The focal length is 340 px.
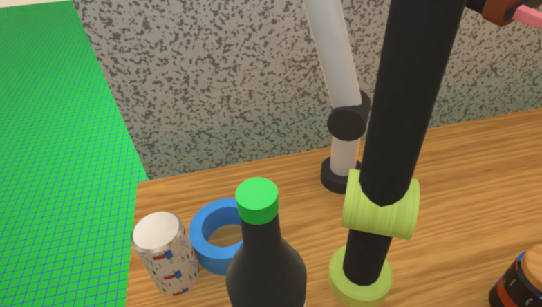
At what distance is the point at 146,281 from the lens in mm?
514

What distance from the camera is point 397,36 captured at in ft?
0.824

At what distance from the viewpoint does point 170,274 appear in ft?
1.482

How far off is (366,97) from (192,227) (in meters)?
0.345

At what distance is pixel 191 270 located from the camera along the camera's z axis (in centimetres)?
48.0

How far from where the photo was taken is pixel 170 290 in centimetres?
47.7

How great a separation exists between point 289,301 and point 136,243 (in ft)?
0.748

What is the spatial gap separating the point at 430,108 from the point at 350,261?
0.238 metres

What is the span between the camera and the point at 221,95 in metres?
0.707

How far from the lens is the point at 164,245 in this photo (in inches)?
16.43

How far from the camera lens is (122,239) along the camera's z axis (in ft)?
4.802

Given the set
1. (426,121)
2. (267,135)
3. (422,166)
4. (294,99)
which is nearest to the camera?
(426,121)

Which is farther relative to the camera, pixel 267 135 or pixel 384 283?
pixel 267 135

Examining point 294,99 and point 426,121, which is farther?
point 294,99

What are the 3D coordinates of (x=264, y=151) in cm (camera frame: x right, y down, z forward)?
(-1.6, -0.6, 83.3)

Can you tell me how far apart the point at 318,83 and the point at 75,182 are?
1.522 meters

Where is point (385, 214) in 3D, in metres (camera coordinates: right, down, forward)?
(0.118, 0.063, 0.343)
